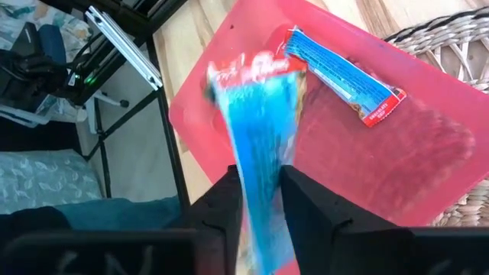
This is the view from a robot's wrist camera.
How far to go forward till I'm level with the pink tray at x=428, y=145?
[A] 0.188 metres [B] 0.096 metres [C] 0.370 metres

[B] 0.096 metres

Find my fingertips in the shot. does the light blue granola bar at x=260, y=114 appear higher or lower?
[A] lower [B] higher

[B] higher

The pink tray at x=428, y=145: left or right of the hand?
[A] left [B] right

[B] right

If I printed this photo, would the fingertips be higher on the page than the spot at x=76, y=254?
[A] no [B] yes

[B] yes

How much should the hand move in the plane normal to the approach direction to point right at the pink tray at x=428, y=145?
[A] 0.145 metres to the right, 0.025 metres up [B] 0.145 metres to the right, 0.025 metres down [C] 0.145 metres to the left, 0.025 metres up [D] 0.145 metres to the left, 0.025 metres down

[B] 0.145 metres to the right, 0.025 metres down

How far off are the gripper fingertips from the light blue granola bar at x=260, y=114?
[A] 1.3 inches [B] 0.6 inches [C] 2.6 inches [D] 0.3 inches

[A] 1.3 inches

